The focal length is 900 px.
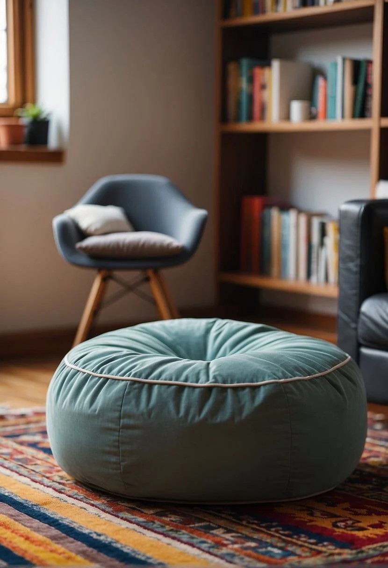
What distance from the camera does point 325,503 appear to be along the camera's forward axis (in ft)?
7.11

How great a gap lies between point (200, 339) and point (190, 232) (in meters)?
1.33

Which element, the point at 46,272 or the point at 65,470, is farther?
the point at 46,272

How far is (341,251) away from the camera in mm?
3098

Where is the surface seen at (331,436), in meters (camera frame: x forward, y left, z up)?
(2.12, -0.32, -0.36)

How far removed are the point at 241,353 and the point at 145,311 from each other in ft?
7.73

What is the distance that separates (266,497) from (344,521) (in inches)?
7.3

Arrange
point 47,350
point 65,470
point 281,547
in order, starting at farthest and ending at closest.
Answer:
1. point 47,350
2. point 65,470
3. point 281,547

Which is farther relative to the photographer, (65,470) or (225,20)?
(225,20)

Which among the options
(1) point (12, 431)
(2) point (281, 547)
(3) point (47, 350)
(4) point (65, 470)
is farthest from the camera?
(3) point (47, 350)

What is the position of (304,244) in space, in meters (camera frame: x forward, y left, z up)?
(4.39, -0.54, 0.19)

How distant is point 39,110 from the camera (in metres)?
4.23

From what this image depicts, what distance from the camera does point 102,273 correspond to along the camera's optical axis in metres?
3.79

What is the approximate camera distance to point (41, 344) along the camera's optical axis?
4.26 meters

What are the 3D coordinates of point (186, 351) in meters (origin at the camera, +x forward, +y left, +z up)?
(2.49, 0.02, -0.19)

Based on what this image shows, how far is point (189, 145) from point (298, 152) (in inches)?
22.6

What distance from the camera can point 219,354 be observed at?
2.46 meters

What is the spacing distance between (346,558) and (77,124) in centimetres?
296

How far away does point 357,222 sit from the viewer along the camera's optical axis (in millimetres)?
3041

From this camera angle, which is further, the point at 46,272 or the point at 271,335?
the point at 46,272

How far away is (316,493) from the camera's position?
7.14 feet

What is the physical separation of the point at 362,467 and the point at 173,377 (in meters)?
0.69

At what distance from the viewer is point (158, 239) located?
12.2ft
